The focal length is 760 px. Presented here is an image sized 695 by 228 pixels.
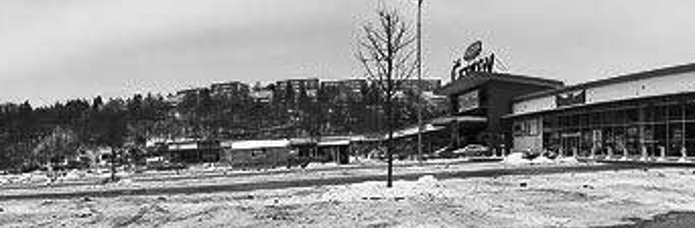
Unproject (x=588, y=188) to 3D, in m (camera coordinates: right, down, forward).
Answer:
(7.02, 2.16, 21.67)

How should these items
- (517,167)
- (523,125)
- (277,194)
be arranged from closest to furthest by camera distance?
(277,194) < (517,167) < (523,125)

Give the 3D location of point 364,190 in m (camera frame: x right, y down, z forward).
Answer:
(0.48, 1.95, 19.60)

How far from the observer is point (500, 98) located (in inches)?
2976

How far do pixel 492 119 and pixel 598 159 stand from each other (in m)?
22.4

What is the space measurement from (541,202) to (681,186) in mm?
6955

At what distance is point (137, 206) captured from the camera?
20.2 m

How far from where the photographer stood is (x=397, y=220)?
14.4 meters

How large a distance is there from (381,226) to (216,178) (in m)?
26.7

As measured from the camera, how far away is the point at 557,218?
14508mm

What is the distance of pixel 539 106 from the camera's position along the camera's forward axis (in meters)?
68.6

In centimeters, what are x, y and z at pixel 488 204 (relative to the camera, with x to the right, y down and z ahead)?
(326, 207, 1730)

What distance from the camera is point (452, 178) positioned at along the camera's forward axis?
29.4m

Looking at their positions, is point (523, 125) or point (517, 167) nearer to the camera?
point (517, 167)

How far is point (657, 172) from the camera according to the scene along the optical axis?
30.0 m

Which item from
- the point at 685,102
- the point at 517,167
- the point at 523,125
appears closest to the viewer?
the point at 517,167

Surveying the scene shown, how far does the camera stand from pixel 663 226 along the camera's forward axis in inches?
521

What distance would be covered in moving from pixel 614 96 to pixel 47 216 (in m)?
46.7

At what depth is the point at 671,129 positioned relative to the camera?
165 ft

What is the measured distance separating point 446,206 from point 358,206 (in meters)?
1.97

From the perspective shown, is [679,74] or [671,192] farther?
[679,74]

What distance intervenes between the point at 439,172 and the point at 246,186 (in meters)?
10.6

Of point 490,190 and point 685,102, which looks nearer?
point 490,190
